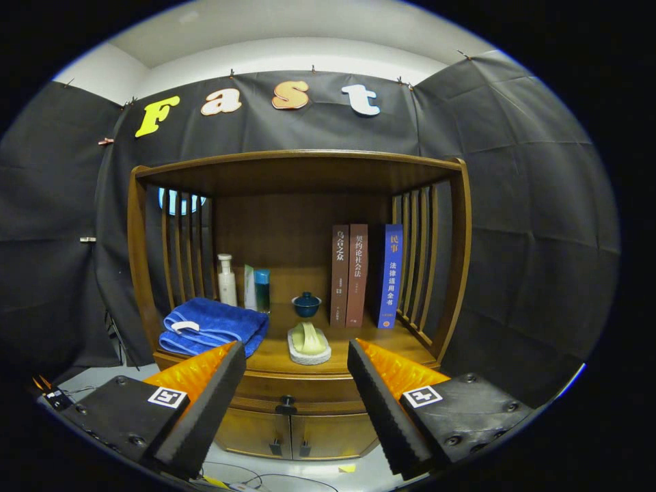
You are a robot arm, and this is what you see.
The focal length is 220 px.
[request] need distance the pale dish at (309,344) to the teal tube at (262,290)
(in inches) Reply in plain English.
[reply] Somewhere around 9.3 inches.
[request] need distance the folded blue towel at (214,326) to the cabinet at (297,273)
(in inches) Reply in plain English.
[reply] Somewhere around 13.0 inches.
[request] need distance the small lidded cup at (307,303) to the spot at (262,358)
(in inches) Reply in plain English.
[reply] Somewhere around 8.3 inches.
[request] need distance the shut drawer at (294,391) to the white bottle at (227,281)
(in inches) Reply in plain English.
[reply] Somewhere around 13.7 inches.
